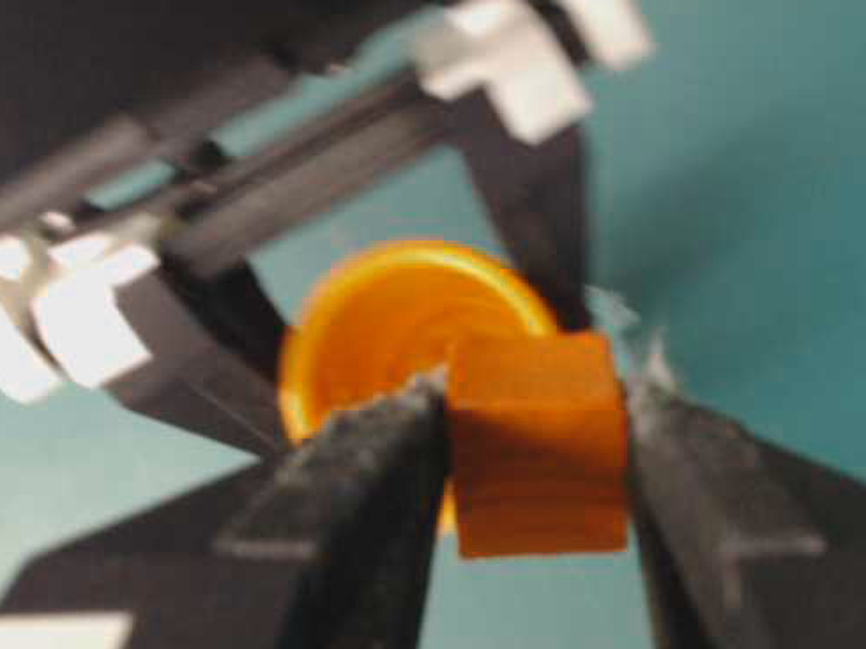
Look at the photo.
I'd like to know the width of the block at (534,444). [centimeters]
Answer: 2.1 cm
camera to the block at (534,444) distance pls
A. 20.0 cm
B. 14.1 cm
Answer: B. 14.1 cm
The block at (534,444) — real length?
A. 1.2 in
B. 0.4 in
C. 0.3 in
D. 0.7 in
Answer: A. 1.2 in
